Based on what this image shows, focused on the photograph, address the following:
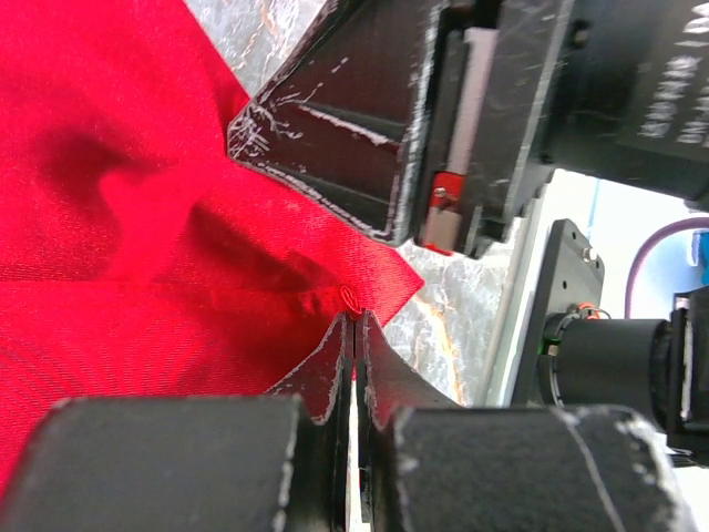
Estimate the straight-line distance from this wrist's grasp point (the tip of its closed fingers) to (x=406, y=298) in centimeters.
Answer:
4.9

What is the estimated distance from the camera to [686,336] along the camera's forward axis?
0.211 meters

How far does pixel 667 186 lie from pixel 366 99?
6.9 cm

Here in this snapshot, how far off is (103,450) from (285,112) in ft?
0.372

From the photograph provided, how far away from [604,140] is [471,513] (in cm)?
7.9

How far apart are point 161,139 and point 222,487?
0.139m

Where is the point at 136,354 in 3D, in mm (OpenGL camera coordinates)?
(-71, -28, -137)

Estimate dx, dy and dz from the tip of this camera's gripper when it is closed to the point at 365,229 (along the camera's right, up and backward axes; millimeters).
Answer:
(3, 28, 38)

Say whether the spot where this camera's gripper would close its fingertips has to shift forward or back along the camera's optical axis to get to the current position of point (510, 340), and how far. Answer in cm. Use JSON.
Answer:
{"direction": "forward", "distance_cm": 10.8}

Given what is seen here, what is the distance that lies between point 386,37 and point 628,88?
53 mm

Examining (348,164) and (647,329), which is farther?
(647,329)

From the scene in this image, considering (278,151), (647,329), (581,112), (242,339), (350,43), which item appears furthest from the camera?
(647,329)

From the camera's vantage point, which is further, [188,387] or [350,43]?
[188,387]

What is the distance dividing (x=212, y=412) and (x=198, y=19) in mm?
164

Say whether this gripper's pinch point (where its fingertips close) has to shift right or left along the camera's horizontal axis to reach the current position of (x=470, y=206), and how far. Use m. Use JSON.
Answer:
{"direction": "right", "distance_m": 0.024}

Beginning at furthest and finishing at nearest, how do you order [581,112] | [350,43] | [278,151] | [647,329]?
1. [647,329]
2. [278,151]
3. [350,43]
4. [581,112]

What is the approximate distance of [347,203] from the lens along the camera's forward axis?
0.117m

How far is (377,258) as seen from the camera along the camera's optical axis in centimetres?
18.6

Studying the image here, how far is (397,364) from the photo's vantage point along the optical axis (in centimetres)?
9.6

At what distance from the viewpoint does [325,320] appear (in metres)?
0.171

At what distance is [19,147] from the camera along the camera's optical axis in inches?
4.78

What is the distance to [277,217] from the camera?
0.167m

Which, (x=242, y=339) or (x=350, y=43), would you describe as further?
(x=242, y=339)

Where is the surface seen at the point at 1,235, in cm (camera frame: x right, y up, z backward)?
(-9.9, 0.9, -11.8)

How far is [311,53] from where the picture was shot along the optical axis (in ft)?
0.379

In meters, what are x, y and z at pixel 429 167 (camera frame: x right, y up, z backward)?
(0.015, 0.022, -0.096)

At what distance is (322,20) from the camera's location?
0.347 ft
